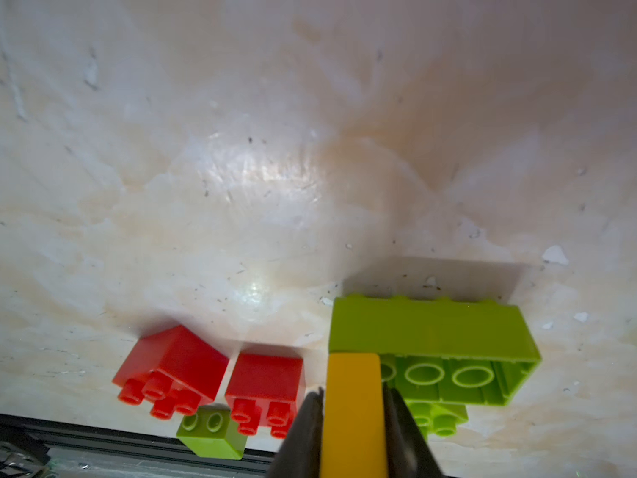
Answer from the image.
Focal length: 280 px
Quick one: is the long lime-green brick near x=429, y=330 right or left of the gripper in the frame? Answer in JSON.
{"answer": "right"}
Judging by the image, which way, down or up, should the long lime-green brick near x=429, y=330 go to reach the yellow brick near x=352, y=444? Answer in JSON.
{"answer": "down"}
